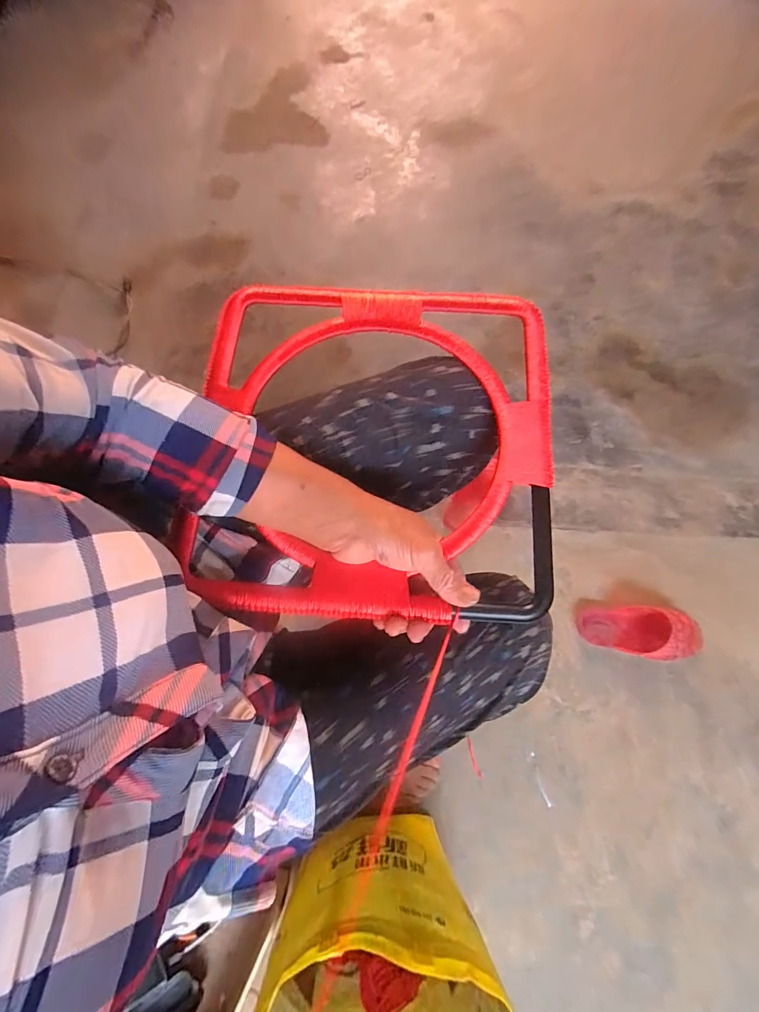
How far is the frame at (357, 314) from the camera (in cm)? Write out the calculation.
Edges: (178, 520), (551, 520)
True size parallel to the image plane ≈ 35.0 cm
Size in pixels = 551 - 178 = 373 px
Focal length ≈ 400 px
Depth = focal length · true size / size in pixels = 400 · 35.0 / 373 = 37.5 cm
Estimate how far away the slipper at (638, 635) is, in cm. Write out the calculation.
Edges: (575, 626), (701, 635)
True size parallel to the image plane ≈ 23.3 cm
Size in pixels = √((701 - 575)² + (635 - 626)²) = 126 px
Depth = focal length · true size / size in pixels = 400 · 23.3 / 126 = 74.0 cm
